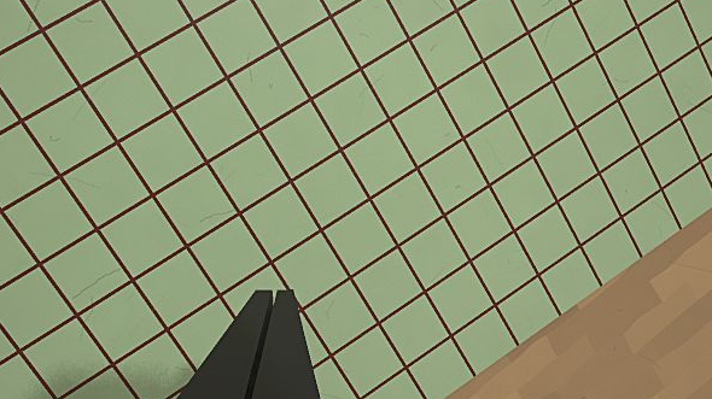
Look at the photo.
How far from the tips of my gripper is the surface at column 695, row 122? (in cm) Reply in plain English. Estimated at 21.0 cm.
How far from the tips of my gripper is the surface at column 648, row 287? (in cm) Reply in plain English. Estimated at 19.9 cm.
